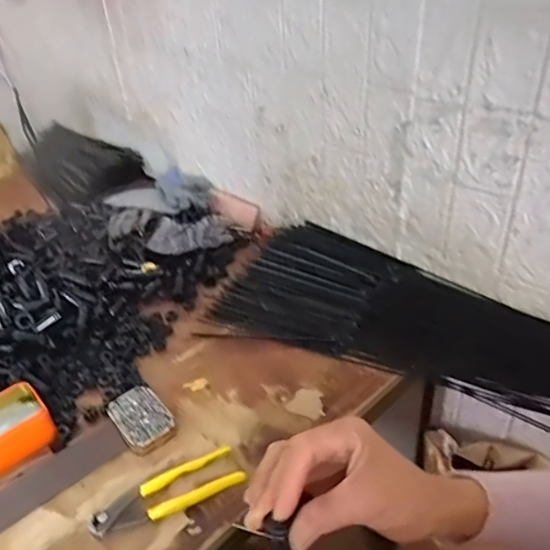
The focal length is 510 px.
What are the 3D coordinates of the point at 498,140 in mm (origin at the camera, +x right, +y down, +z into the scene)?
(246, -148, 591)

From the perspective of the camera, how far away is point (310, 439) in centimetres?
32.3

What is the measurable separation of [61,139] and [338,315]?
1.002 metres

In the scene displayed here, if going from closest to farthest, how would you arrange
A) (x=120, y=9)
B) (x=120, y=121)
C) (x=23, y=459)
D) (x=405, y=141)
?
(x=23, y=459) < (x=405, y=141) < (x=120, y=9) < (x=120, y=121)

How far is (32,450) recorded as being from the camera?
58.7 cm

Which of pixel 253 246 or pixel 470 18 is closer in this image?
pixel 470 18

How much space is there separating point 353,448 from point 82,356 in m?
0.487

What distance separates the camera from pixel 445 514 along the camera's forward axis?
0.337m

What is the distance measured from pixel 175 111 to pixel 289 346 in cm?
55.0

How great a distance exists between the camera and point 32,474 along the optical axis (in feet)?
1.881

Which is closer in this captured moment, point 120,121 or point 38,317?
point 38,317

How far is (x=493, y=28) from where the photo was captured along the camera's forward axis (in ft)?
1.742

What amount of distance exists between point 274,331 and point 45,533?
1.240 feet

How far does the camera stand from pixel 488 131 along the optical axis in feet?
1.951

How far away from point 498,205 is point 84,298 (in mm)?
600

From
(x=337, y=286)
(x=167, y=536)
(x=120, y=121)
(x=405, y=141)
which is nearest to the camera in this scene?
(x=167, y=536)

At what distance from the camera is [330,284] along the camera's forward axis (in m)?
0.769

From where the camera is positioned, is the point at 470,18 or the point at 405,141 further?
the point at 405,141

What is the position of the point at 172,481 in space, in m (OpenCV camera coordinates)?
(-0.113, 0.227, 0.553)

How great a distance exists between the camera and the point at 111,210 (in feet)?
3.360

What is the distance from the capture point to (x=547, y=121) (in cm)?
54.9

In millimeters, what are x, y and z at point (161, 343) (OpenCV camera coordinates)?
(-165, 100, 731)

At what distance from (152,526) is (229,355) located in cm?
25.1
